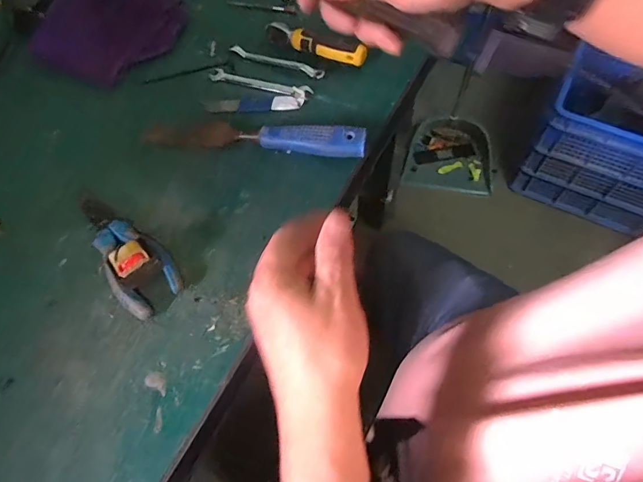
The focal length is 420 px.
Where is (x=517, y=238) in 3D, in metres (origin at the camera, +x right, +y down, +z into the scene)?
(0.572, -0.008, 1.230)

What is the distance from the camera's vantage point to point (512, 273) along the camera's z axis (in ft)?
3.876

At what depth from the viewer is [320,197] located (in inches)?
15.87

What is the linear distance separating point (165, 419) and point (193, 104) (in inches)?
12.50

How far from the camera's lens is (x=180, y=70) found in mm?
494

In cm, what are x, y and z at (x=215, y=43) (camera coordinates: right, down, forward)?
(-12.8, -23.8, 50.7)

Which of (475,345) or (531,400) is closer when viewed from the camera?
(531,400)

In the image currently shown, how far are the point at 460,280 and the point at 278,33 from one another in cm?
39.8

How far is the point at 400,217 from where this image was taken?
50.78 inches

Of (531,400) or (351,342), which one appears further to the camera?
(531,400)

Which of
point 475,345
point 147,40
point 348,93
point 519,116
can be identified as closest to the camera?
point 475,345

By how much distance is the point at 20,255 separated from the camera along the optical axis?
38.6 cm

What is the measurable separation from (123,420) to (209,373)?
0.229 feet

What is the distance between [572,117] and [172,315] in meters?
1.102

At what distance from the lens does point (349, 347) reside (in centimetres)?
22.2

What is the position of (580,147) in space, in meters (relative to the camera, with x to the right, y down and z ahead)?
(0.671, -0.243, 1.091)

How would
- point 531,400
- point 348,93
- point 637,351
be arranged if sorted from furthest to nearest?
point 348,93 → point 531,400 → point 637,351

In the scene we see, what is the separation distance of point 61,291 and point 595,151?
1.201 m

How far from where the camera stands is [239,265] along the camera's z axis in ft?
1.223

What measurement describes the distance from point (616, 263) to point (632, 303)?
2.9cm

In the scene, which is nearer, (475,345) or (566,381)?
(566,381)

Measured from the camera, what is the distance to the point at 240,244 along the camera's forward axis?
1.256 ft

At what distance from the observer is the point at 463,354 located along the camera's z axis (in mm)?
341
